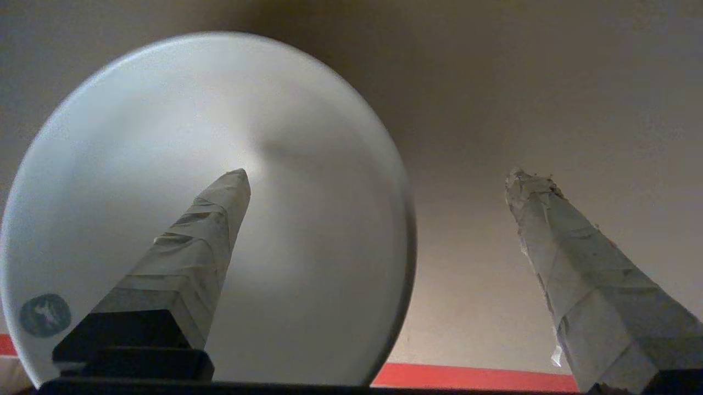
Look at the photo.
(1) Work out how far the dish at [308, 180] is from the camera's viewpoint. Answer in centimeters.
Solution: It's 14 cm away.
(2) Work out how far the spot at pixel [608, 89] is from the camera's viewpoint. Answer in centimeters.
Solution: It's 16 cm away.
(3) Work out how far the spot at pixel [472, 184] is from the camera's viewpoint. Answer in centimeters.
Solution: It's 16 cm away.
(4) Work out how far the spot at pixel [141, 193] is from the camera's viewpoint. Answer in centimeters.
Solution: It's 13 cm away.
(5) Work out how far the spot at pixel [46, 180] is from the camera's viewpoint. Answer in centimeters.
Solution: It's 11 cm away.
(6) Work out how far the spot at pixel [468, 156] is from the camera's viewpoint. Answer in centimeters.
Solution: It's 16 cm away.
